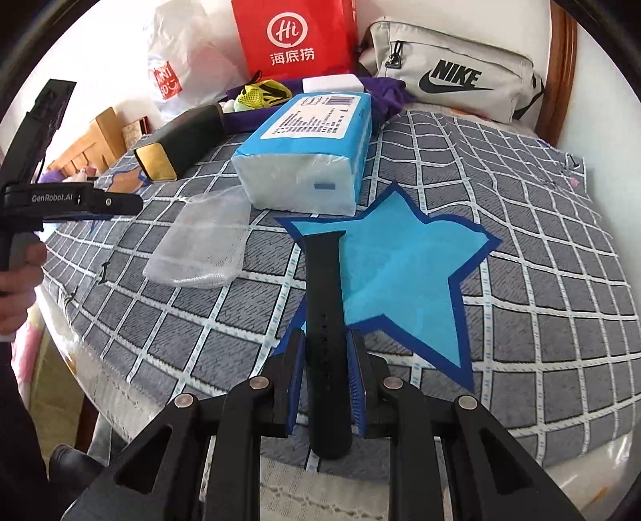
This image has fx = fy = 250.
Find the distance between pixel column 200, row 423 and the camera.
0.059 meters.

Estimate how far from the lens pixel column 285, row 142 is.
0.154 meters.

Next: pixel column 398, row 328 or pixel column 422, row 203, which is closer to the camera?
Pixel column 398, row 328.

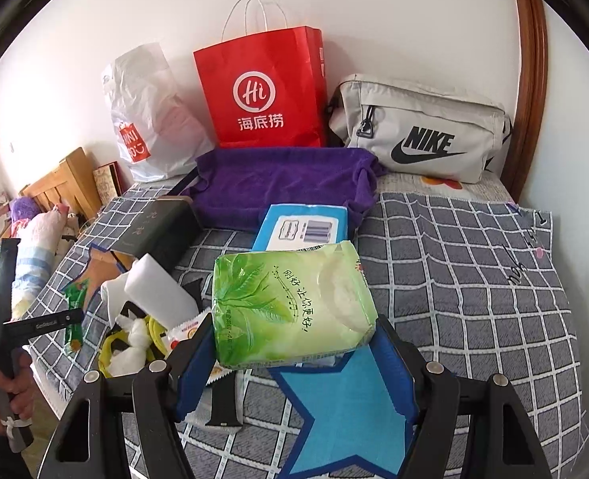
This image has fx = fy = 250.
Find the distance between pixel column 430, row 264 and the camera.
0.252 meters.

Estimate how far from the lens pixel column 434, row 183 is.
0.390 meters.

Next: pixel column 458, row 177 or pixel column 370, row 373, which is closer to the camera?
Pixel column 370, row 373.

